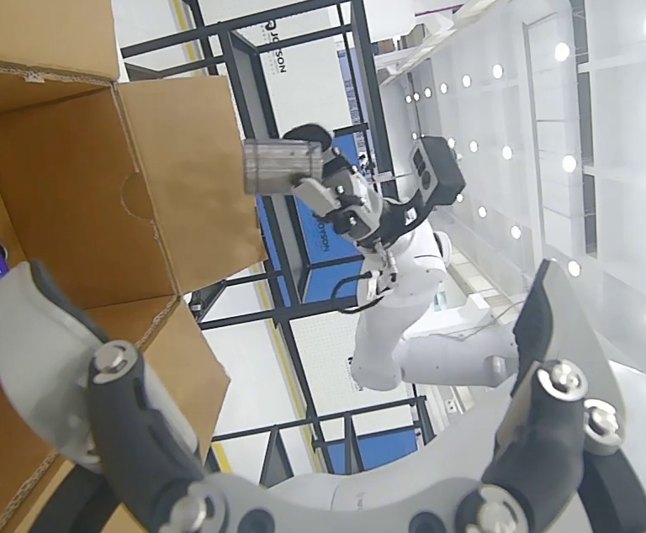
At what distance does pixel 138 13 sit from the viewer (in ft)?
6.930

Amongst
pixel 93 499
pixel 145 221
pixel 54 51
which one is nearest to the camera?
pixel 93 499

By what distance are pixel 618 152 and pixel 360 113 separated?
3984 mm

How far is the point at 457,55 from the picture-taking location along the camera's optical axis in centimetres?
683.7

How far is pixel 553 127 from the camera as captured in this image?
5596mm

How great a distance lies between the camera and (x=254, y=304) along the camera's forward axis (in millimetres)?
3225

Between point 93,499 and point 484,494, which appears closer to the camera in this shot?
point 484,494

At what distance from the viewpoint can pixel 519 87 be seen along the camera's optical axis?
19.127ft

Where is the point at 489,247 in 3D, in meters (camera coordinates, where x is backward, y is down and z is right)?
(-7.068, -0.336, 2.992)

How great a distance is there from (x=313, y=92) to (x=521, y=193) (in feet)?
15.599

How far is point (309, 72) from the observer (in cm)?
289.6

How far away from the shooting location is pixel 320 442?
3716 mm

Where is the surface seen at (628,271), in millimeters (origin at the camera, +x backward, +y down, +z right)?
(-5059, 82, 4058)

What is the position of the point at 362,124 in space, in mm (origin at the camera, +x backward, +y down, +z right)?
(-2910, -1043, 287)

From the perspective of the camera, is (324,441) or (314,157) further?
(324,441)

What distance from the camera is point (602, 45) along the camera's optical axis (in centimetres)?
465.3

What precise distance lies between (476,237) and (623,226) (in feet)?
8.346

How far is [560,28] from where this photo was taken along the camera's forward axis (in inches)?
198.44

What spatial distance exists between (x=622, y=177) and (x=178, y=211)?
6.051 metres

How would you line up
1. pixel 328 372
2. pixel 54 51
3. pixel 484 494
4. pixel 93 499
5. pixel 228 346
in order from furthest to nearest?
1. pixel 328 372
2. pixel 228 346
3. pixel 54 51
4. pixel 93 499
5. pixel 484 494

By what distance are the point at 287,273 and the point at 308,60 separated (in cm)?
227.5

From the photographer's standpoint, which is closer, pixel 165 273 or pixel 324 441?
pixel 165 273

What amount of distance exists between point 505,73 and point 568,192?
2.151 meters
